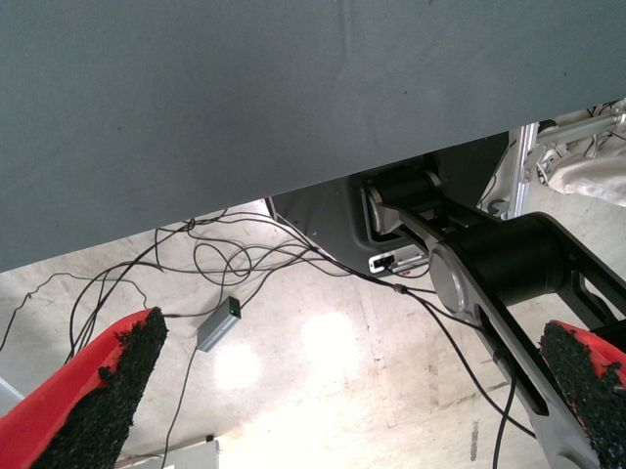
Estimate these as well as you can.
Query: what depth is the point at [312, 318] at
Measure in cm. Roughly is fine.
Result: 151 centimeters
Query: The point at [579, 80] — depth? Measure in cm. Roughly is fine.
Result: 23 centimeters
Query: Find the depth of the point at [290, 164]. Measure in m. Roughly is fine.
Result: 0.22 meters
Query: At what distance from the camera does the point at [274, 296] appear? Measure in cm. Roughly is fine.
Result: 139 centimeters
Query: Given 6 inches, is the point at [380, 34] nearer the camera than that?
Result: no
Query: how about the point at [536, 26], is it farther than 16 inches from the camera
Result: no
